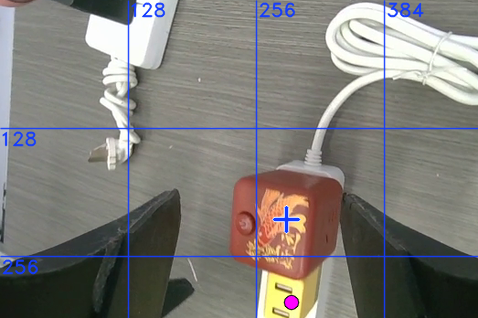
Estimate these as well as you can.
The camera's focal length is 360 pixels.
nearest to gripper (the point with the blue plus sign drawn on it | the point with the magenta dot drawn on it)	point with the blue plus sign drawn on it
